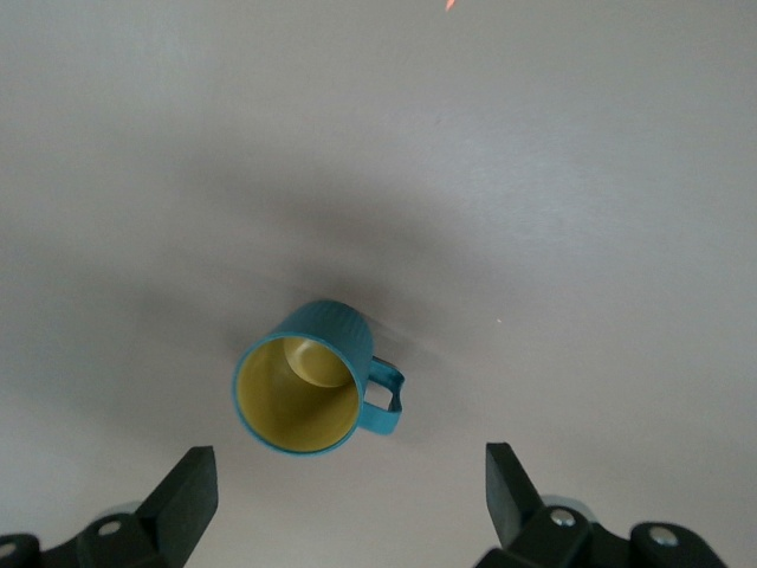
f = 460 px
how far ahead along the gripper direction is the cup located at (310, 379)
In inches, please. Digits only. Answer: 7.9
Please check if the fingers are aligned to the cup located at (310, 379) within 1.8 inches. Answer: no
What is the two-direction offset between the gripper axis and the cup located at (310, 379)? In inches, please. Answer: left: 1.7 and down: 1.5
